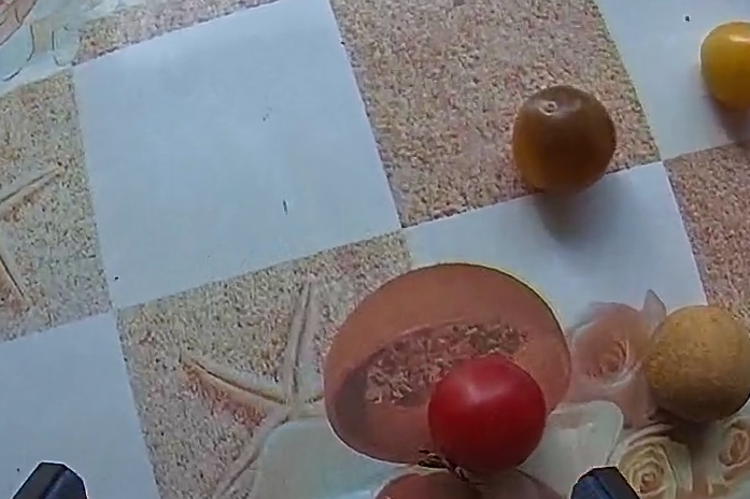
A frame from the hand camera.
Width-wise, the red tomato @ (485, 413) comes in at 2.3 centimeters.
